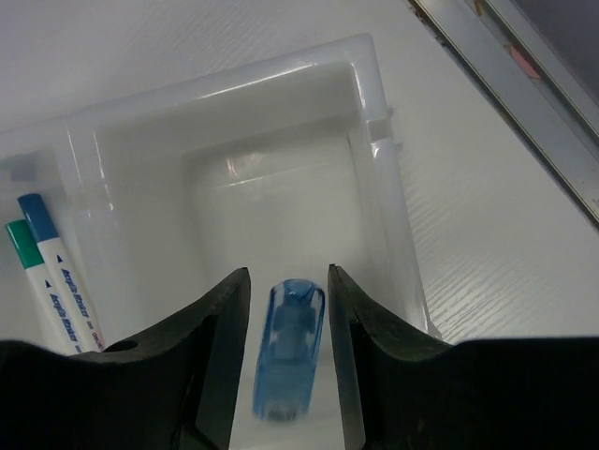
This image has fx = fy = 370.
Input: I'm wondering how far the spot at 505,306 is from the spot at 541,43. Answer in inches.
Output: Best guess: 5.8in.
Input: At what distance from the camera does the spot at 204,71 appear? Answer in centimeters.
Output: 21.2cm.
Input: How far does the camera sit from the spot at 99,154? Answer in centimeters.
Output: The depth is 13.9cm.
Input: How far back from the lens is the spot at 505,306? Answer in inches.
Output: I'd say 8.3in.
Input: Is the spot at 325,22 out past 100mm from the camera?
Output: yes
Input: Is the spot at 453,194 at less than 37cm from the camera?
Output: yes
